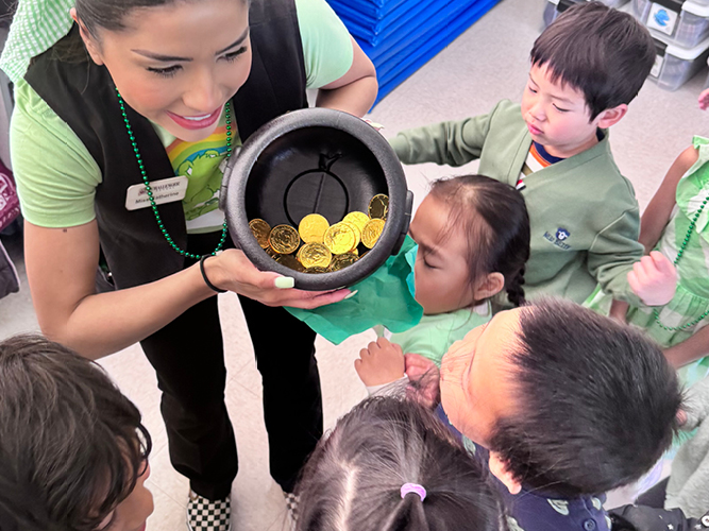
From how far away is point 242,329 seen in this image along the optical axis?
6.77ft

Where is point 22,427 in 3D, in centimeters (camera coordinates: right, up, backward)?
(-37, -18, -77)

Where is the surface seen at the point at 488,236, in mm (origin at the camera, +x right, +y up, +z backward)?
(252, 55, -1295)

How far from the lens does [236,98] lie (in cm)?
104

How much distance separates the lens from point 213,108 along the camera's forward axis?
890 millimetres

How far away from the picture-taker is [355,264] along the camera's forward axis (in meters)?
0.94

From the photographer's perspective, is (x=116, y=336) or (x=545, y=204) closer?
(x=116, y=336)

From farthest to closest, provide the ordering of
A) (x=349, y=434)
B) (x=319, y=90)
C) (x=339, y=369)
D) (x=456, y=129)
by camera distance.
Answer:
(x=339, y=369)
(x=456, y=129)
(x=319, y=90)
(x=349, y=434)

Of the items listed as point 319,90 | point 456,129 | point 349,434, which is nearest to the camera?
point 349,434

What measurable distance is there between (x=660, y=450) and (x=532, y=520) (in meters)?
0.19

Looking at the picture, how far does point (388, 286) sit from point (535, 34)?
2326mm

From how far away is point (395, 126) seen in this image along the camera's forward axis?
2588mm

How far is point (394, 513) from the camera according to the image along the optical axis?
720mm

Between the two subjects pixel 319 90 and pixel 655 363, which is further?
pixel 319 90

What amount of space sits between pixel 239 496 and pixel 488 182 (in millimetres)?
1004

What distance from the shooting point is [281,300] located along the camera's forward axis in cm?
100

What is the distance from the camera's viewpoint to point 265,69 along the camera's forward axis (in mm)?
1039

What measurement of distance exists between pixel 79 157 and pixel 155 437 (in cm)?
107

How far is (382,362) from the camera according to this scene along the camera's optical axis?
1243 millimetres

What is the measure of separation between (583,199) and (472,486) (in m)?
0.78

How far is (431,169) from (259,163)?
58.8 inches

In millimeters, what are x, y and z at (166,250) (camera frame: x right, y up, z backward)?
(-306, 25, -1127)
